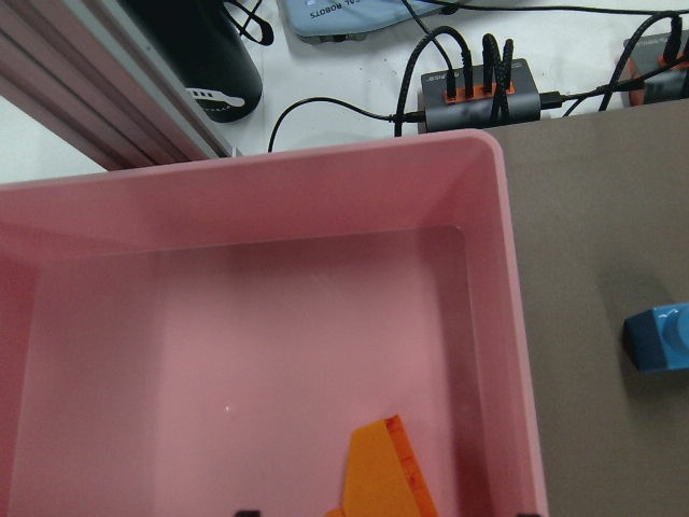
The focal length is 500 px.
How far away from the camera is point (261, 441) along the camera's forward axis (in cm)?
30.1

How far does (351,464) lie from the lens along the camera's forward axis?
26.1 centimetres

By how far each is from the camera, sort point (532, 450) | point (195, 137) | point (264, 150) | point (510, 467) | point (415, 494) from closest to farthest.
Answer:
point (532, 450) < point (510, 467) < point (415, 494) < point (195, 137) < point (264, 150)

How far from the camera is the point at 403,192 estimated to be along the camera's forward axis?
0.893ft

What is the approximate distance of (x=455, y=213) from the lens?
0.30 m

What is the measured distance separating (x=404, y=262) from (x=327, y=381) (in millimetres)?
88

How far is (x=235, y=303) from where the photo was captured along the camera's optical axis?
328 millimetres

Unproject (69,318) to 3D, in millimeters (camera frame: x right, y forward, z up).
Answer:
(-192, 345, -43)

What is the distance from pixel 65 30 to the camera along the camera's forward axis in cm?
18.8

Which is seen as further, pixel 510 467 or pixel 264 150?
pixel 264 150

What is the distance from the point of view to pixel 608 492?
0.868 ft

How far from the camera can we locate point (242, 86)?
466mm

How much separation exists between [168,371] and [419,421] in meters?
0.16

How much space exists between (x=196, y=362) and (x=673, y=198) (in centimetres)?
31.3

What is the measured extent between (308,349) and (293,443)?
0.183 ft

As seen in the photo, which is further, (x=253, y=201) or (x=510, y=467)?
(x=253, y=201)

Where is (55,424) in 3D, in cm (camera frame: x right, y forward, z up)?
(-19.1, 32.7, -11.1)

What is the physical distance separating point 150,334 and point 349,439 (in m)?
0.15

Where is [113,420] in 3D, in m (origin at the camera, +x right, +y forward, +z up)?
(-0.150, 0.320, -0.105)

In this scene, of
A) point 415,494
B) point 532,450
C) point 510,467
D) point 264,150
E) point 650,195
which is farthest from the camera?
point 264,150

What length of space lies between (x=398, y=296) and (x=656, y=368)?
0.467ft

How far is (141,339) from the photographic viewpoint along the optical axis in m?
0.33

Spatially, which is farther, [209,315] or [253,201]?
[209,315]
